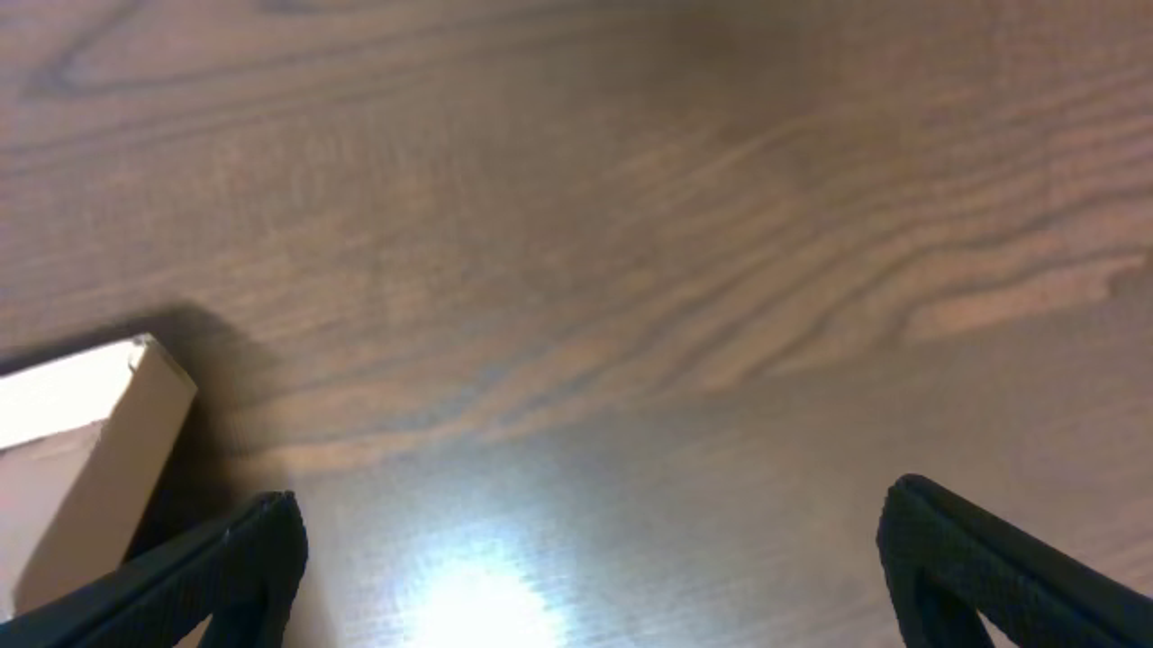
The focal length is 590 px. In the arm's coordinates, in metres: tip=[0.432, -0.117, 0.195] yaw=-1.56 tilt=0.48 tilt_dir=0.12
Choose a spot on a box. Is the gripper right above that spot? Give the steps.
Box: pixel (90, 389)
Spot straight below the gripper: (595, 409)
Error right in the image ≈ -0.260 m
Error up in the image ≈ 0.009 m
Image right, in the arm's axes = (cos(yaw), sin(yaw)) = (cos(-1.56), sin(-1.56)) = (0.011, -1.000)
Image up, in the arm's axes = (-sin(yaw), cos(yaw)) = (1.000, 0.011)
Move = error right · image right + error up · image up = -0.260 · (0.011, -1.000) + 0.009 · (1.000, 0.011) = (0.006, 0.260) m
Goal = tip + move = (0.432, -0.117) + (0.006, 0.260) = (0.438, 0.143) m
Length of the move = √(0.006² + 0.260²) = 0.260 m
Lined up (within 0.02 m)? 0.260 ≥ 0.02, so no
